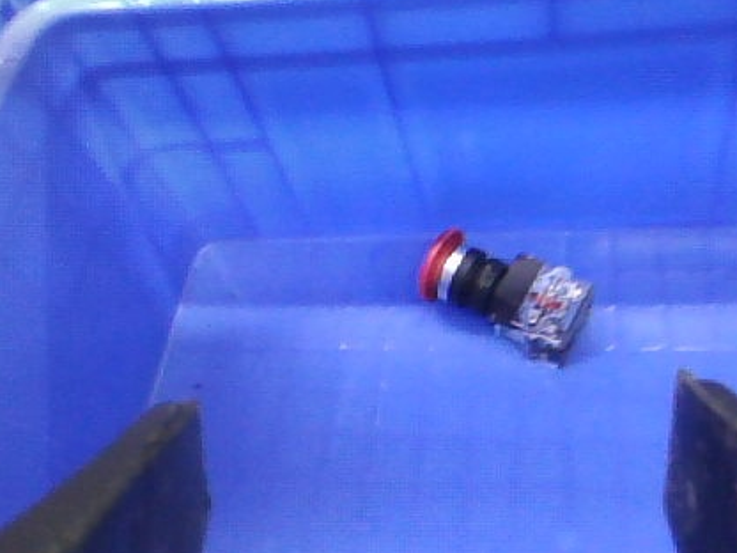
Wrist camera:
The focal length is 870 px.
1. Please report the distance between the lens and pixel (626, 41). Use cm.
~32.2 cm
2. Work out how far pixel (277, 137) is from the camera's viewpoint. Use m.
~0.396 m
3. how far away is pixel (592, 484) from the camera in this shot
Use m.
~0.365 m
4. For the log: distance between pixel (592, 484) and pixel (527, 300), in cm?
~8.1 cm
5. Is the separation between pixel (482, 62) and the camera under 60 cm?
Yes
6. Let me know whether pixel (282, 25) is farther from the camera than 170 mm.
Yes
